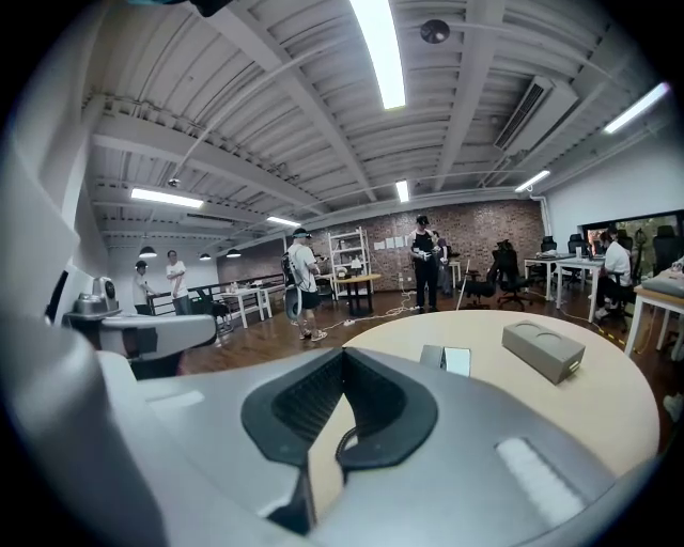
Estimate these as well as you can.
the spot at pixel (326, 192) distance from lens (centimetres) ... 404.0
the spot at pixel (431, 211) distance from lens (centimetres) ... 412.0
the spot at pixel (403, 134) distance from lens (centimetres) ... 198.4
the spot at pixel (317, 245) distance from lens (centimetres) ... 538.0
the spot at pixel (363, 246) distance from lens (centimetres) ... 467.6
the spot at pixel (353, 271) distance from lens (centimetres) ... 339.9
